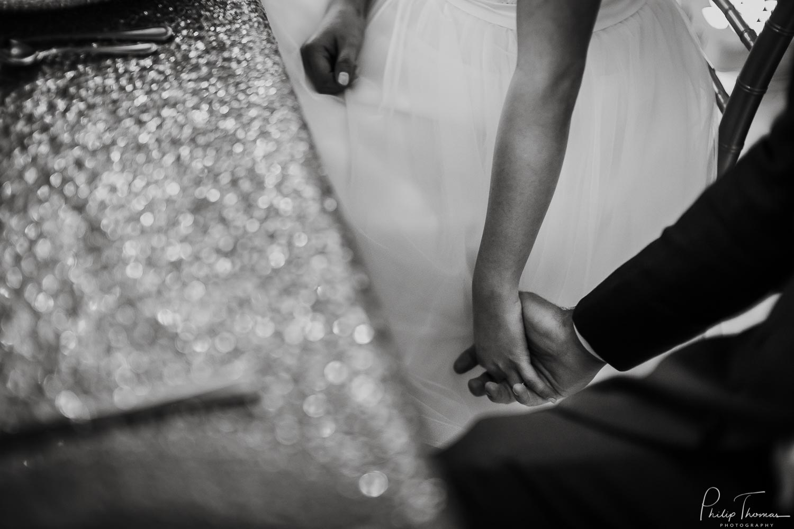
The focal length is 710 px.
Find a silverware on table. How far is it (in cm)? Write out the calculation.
Location: (108, 35)
Edges: (17, 39), (173, 33)
Size in pixels = √((173 − 17)² + (39 − 33)²) = 156 px
Actual size ≈ 18.0 cm
Distance from the camera = focal length × actual size / size in pixels = 710 × 18.0 / 156 = 81.9 cm
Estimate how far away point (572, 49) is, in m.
1.16
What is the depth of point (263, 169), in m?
0.70
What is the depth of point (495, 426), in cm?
106.5
